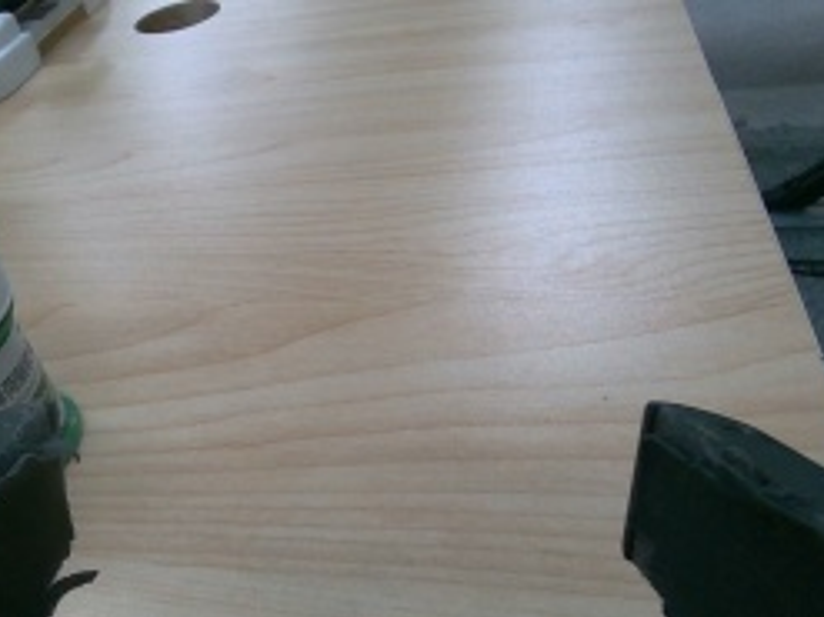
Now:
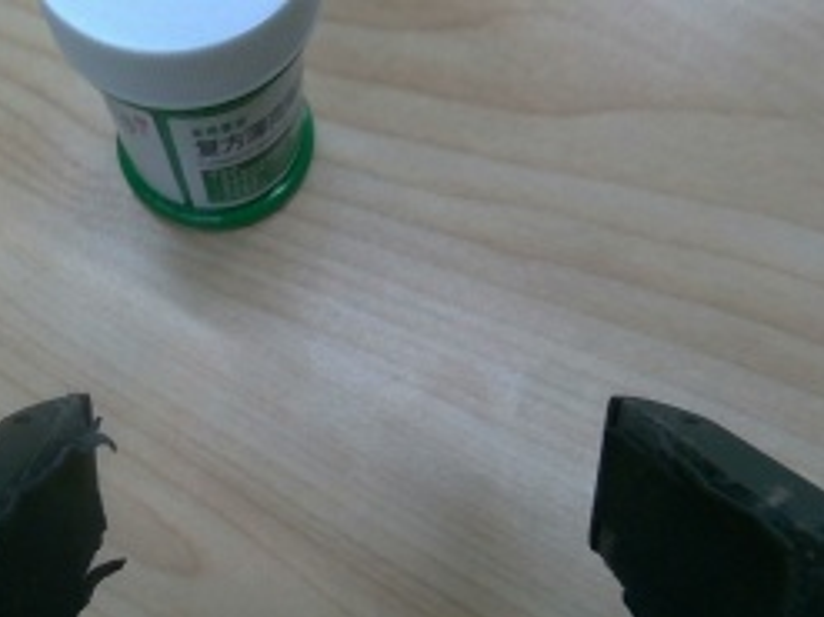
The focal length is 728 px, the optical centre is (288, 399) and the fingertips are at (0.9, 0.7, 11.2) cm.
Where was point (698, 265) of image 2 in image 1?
[396, 406]
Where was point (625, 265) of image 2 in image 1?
[338, 424]
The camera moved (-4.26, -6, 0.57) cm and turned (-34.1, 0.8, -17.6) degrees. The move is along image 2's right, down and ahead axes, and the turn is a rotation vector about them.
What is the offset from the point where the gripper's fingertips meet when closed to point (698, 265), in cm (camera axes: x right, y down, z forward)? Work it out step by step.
Same point in image 1: (396, 406)
Lens distortion: small
With the camera's turn undone = (396, 406) rotated by (34.1, -0.8, 17.6) degrees = (471, -33)
Parallax in y = -33 - 265 = -298 px
Pixels from centre = -33 - 399 = -432 px
Depth = (focal length * move down - pixels from centre * move ahead) / parallax = (728 * (-6) - (-432) * 0.57) / (-298) = (-4368 - (-246.24)) / (-298) = -4121.76 / (-298) = 13.8 cm
Right of the camera = (x - centre x) * depth / focal length = (698 - 288) * 13.8 / 728 = 7.8 cm
Down from the camera = (y - centre y) * depth / focal length = (265 - 399) * 13.8 / 728 = -2.5 cm
From the fingertips = (right, down, depth) - fingertips = (7.8, -2.5, 13.8) - (0.9, 0.7, 11.2) = (6.9, -3.2, 2.6) cm
Between the fingers? no
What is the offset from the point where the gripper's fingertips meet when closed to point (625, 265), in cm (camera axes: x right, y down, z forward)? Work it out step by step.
Same point in image 1: (338, 424)
Lens distortion: small
With the camera's turn undone = (338, 424) rotated by (34.1, -0.8, 17.6) degrees = (399, -33)
Parallax in y = -33 - 265 = -298 px
Pixels from centre = -33 - 399 = -432 px
Depth = (focal length * move down - pixels from centre * move ahead) / parallax = (728 * (-6) - (-432) * 0.57) / (-298) = (-4368 - (-246.24)) / (-298) = -4121.76 / (-298) = 13.8 cm
Right of the camera = (x - centre x) * depth / focal length = (625 - 288) * 13.8 / 728 = 6.4 cm
Down from the camera = (y - centre y) * depth / focal length = (265 - 399) * 13.8 / 728 = -2.5 cm
From the fingertips = (right, down, depth) - fingertips = (6.4, -2.5, 13.8) - (0.9, 0.7, 11.2) = (5.5, -3.2, 2.6) cm
Between the fingers? no
